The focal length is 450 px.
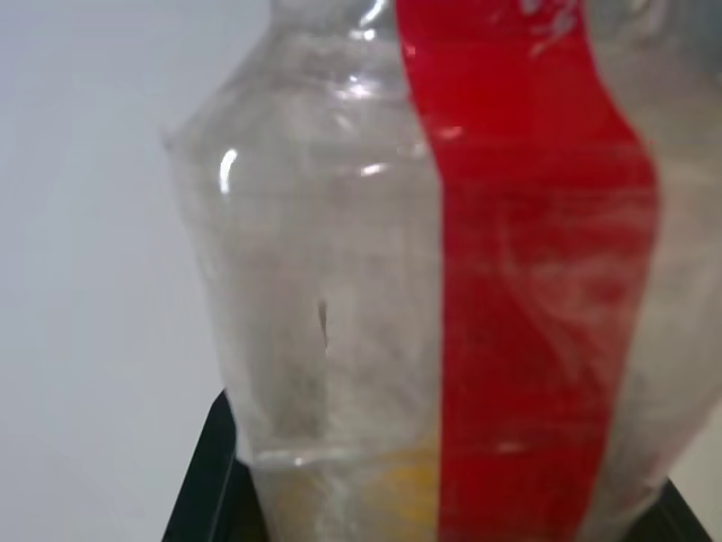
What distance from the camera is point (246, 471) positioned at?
0.07 metres

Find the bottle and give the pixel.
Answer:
(452, 283)

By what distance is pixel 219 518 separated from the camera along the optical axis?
0.201 ft

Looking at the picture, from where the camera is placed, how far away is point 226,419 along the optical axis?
0.07 m

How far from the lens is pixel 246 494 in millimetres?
65

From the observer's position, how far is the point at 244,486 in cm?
6.5
